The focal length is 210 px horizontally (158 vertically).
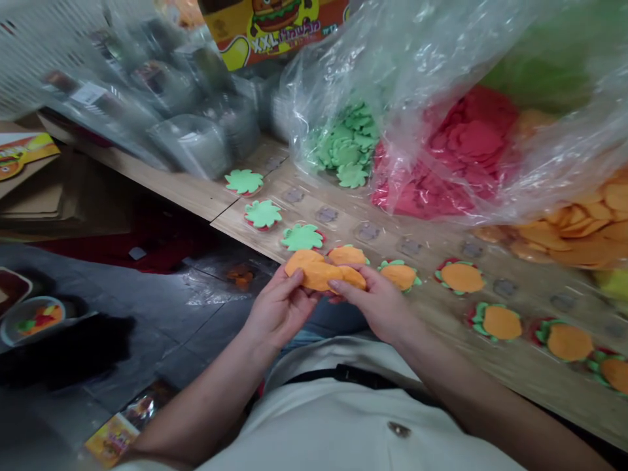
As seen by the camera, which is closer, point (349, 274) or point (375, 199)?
point (349, 274)

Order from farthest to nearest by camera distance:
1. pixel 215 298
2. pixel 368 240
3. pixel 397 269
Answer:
pixel 215 298 → pixel 368 240 → pixel 397 269

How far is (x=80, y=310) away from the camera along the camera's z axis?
921 mm

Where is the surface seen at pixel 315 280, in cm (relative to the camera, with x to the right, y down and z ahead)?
(0.0, 7.6, 26.8)

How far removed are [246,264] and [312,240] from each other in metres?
0.702

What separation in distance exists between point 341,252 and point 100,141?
611 millimetres

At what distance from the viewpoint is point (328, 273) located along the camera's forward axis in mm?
268

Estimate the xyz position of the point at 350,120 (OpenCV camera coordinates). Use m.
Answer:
(0.068, -0.295, 0.404)

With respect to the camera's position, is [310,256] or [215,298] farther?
[215,298]

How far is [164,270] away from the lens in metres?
0.941

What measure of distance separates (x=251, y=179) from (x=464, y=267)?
415 mm

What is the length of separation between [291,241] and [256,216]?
0.085m

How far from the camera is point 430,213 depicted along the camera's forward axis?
1.319 ft

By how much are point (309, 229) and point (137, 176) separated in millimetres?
385

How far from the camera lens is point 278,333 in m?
0.234

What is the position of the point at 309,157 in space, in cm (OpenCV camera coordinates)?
(-1.0, -19.1, 37.9)

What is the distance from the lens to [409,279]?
343mm

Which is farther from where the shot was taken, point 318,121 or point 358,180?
point 358,180

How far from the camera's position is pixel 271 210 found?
1.180 feet

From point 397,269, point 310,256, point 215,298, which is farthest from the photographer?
point 215,298

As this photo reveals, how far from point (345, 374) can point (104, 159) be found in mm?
679

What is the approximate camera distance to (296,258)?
11.05 inches

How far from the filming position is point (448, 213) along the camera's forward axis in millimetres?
411
